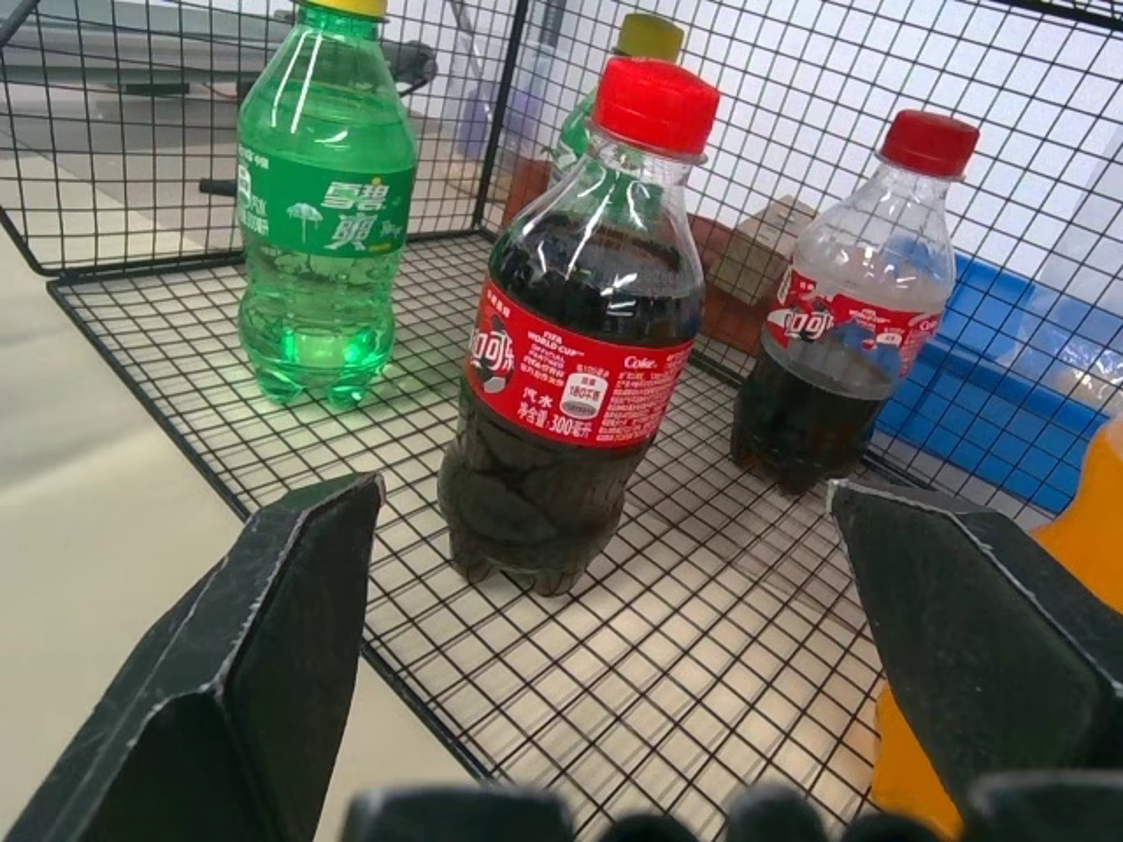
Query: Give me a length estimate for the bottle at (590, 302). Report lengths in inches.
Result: Approximately 6.0 inches
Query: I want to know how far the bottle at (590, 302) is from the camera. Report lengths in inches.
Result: Approximately 7.0 inches
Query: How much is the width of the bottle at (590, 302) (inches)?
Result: Approximately 2.3 inches
